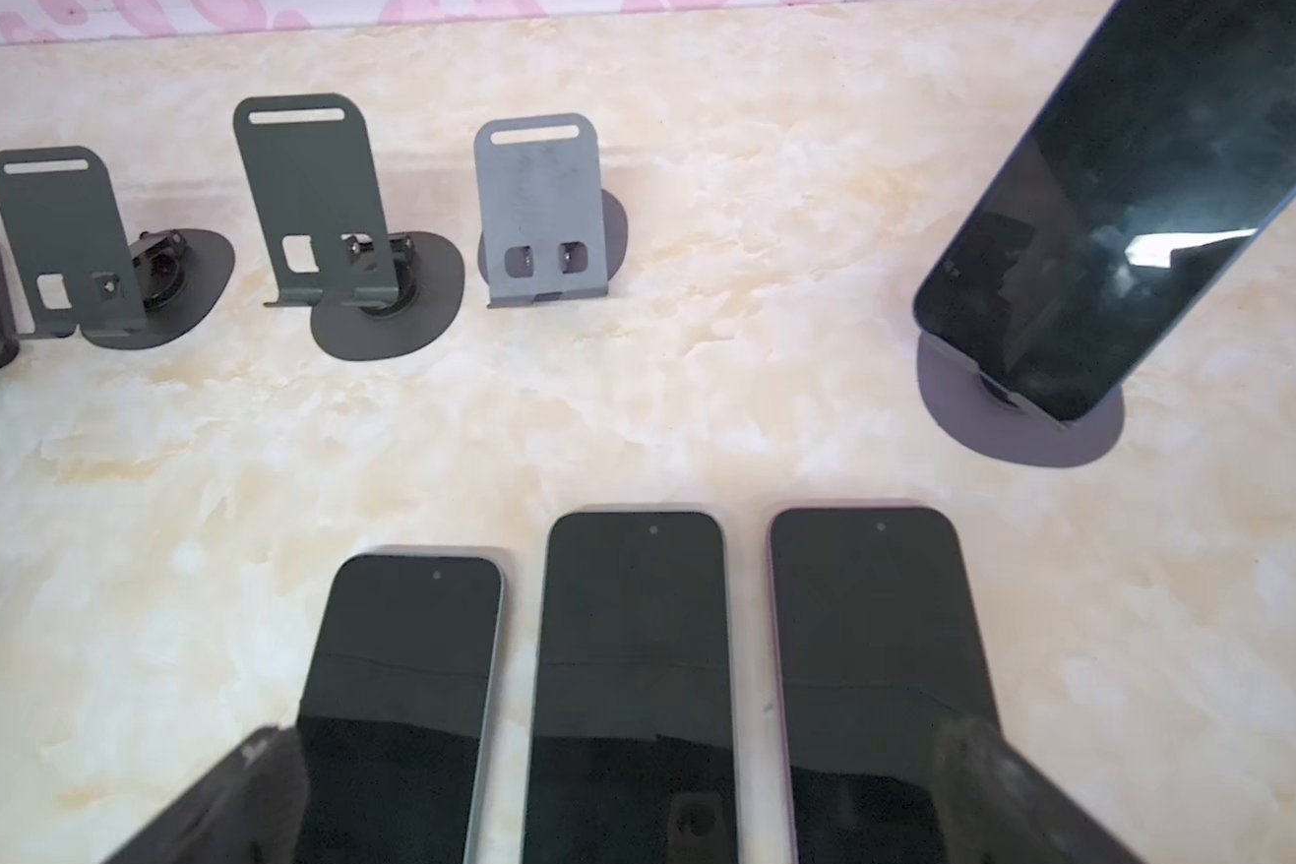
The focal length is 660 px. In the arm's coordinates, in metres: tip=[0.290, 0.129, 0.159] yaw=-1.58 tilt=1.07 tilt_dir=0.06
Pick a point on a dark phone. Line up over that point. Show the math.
Dark phone: pixel (1284, 3)
Going straight down, the gripper lands at: (659, 822)
Offset right in the picture: about 0.190 m
Offset up in the picture: about 0.174 m
Picture right, in the arm's axes = (cos(yaw), sin(yaw)) = (cos(-1.58), sin(-1.58)) = (-0.009, -1.000)
Picture up, in the arm's axes = (-sin(yaw), cos(yaw)) = (1.000, -0.009)
Move = offset right * picture right + offset up * picture up = 0.190 * (-0.009, -1.000) + 0.174 * (1.000, -0.009) = (0.172, -0.192) m
New position = tip + move = (0.290, 0.129) + (0.172, -0.192) = (0.462, -0.063) m
Distance to move = sqrt(0.172^2 + (-0.192)^2) = 0.258 m
Lined up to begin with (within 0.02 m)? 0.258 >= 0.02, so no
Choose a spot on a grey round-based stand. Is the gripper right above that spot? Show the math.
Grey round-based stand: pixel (976, 417)
Going straight down, the gripper lands at: (659, 822)
Offset right in the picture: about 0.142 m
Offset up in the picture: about 0.137 m
Picture right, in the arm's axes = (cos(yaw), sin(yaw)) = (cos(-1.58), sin(-1.58)) = (-0.009, -1.000)
Picture up, in the arm's axes = (-sin(yaw), cos(yaw)) = (1.000, -0.009)
Move = offset right * picture right + offset up * picture up = 0.142 * (-0.009, -1.000) + 0.137 * (1.000, -0.009) = (0.136, -0.143) m
New position = tip + move = (0.290, 0.129) + (0.136, -0.143) = (0.426, -0.014) m
Distance to move = sqrt(0.136^2 + (-0.143)^2) = 0.197 m
Lined up (within 0.02 m)? 0.197 >= 0.02, so no
